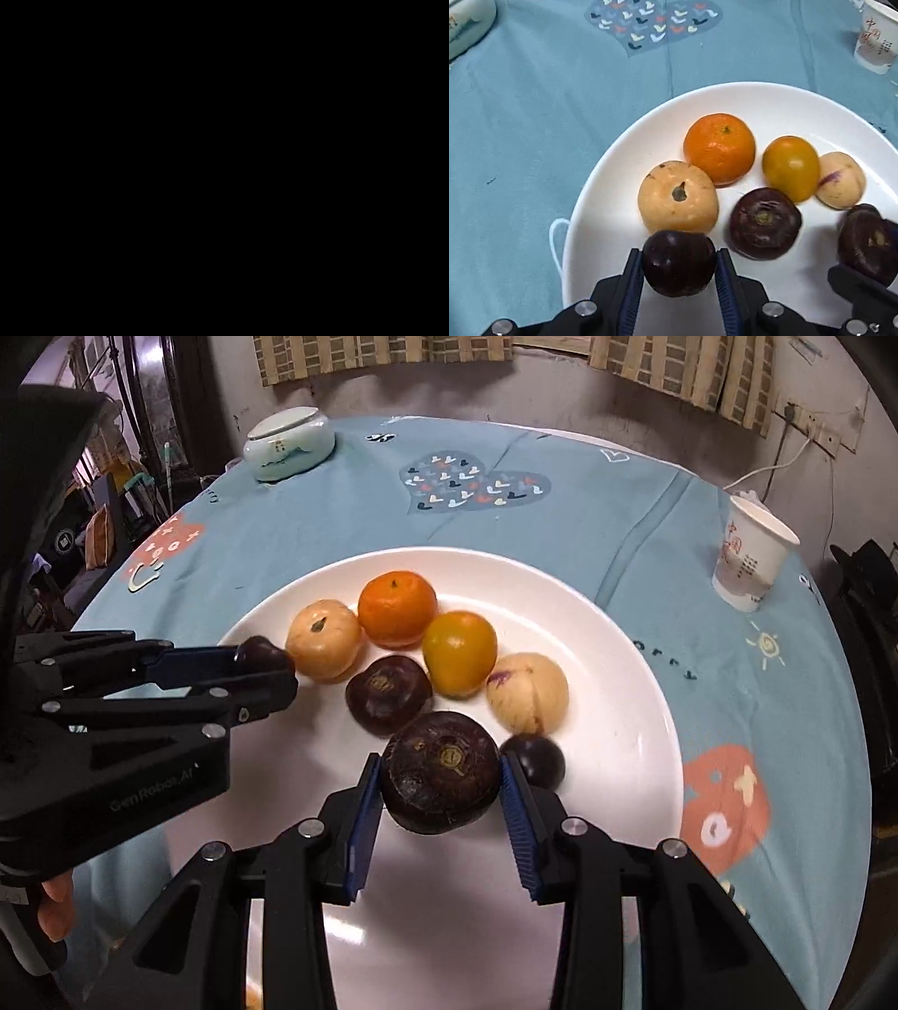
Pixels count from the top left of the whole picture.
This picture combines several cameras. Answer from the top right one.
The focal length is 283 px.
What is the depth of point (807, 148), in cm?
15.9
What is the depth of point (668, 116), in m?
0.172
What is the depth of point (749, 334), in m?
0.071
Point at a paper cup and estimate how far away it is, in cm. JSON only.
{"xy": [881, 35], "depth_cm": 23.1}
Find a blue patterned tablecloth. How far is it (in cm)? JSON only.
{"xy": [494, 145], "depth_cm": 19.3}
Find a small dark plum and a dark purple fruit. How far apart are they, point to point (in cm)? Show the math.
Small dark plum: at (679, 263), depth ≈ 10.8 cm
Dark purple fruit: at (764, 224), depth ≈ 14.8 cm
Offset in the image plane ≈ 4.8 cm
Depth offset = 14.8 − 10.8 = 4.0 cm
Straight-line distance = √(offset in the image plane² + depth offset²) = √(4.8² + 4.0²) = 6.2 cm
